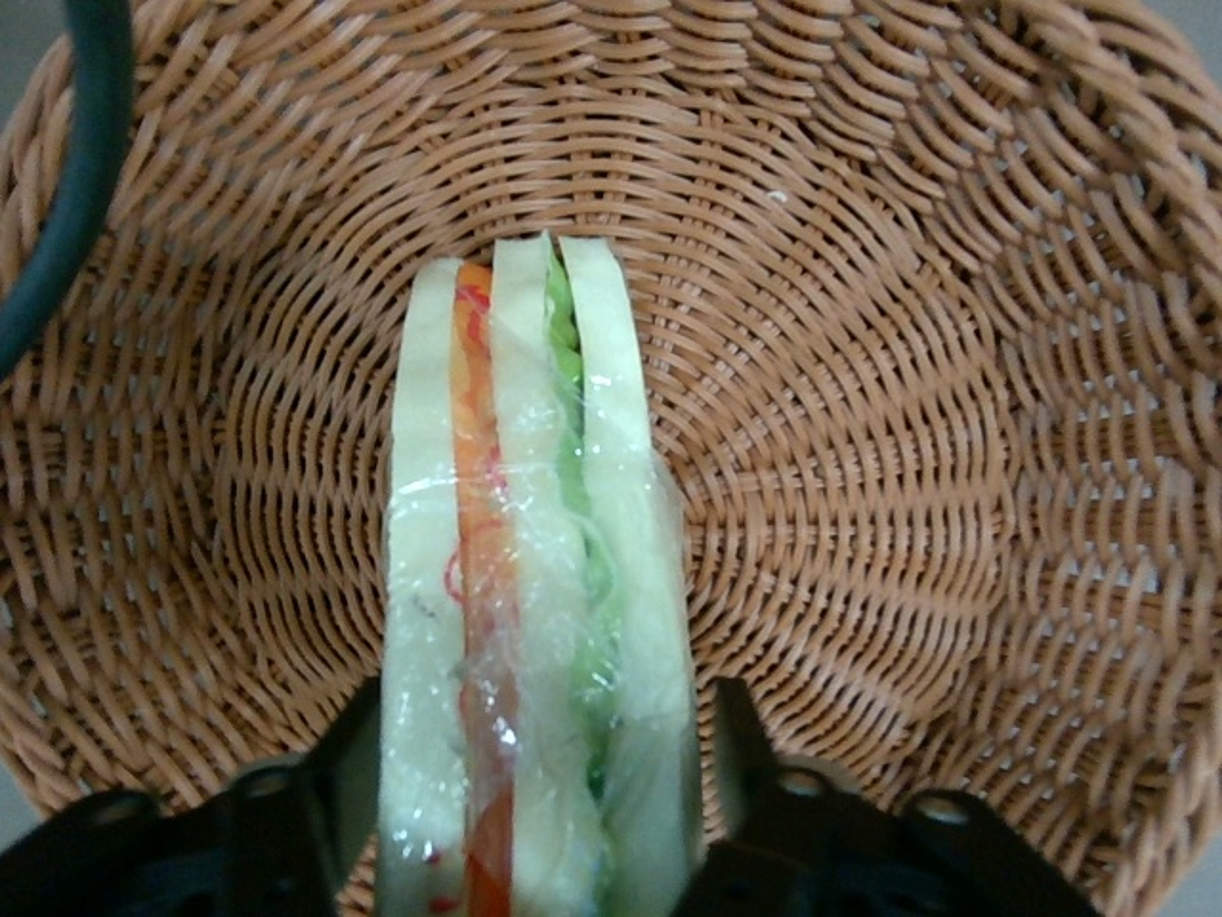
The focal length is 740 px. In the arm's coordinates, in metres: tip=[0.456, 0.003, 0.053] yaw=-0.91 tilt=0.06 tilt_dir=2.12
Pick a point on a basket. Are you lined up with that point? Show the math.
Basket: at (913, 230)
Spot straight below the gripper: (579, 637)
Error right in the image ≈ 0.084 m
Error up in the image ≈ 0.105 m
Image right, in the arm's axes = (cos(yaw), sin(yaw)) = (cos(-0.91), sin(-0.91)) = (0.614, -0.790)
Image up, in the arm's axes = (-sin(yaw), cos(yaw)) = (0.790, 0.614)
Move = error right * image right + error up * image up = 0.084 * (0.614, -0.790) + 0.105 * (0.790, 0.614) = (0.135, -0.002) m
Target = tip + move = (0.456, 0.003) + (0.135, -0.002) = (0.591, 0.001) m
Length of the move = sqrt(0.135^2 + (-0.002)^2) = 0.135 m
Lined up (within 0.02 m)? 0.135 >= 0.02, so no
